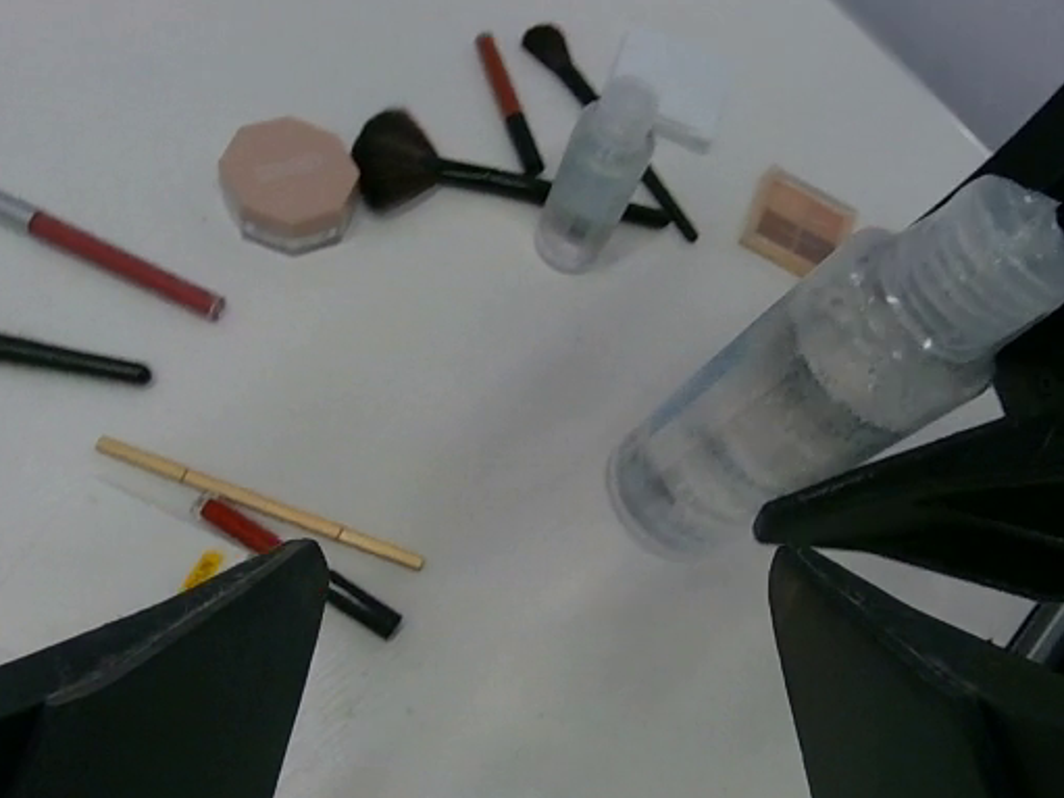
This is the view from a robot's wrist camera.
### is the white bottle @ [611, 146] thinner than 8 centimetres across
Yes or no?
Yes.

### Between the long brush @ [402, 167] and the white bottle @ [611, 146], which is at greater depth? Reply in plain English.
Ranking the long brush @ [402, 167] and the white bottle @ [611, 146] by depth, the farther comes out as the long brush.

### Straight-line distance, the white bottle @ [611, 146] to the long brush @ [402, 167]? I need it in cm. Reply in plain English.
The real-world distance between the white bottle @ [611, 146] and the long brush @ [402, 167] is approximately 12.7 centimetres.

